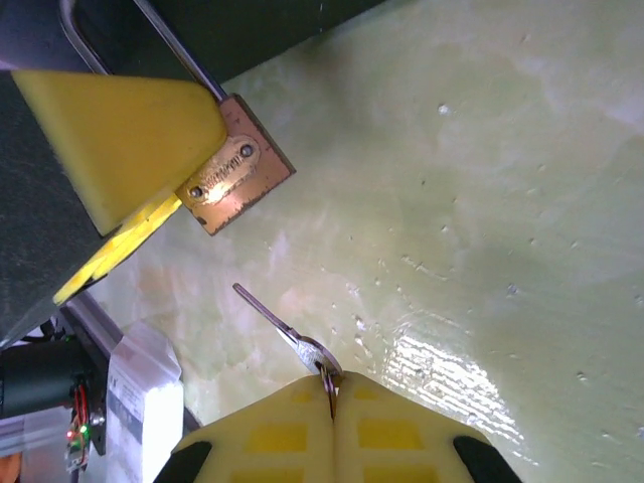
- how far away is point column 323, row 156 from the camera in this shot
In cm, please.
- About 15.4 cm from the camera.
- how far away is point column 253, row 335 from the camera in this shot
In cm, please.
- About 18.5 cm from the camera.
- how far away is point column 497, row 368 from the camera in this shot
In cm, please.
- About 10.5 cm from the camera.
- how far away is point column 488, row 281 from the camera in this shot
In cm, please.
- About 10.7 cm from the camera.
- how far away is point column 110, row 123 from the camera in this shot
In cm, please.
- About 8.2 cm from the camera.
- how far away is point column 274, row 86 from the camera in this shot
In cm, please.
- About 17.8 cm from the camera.
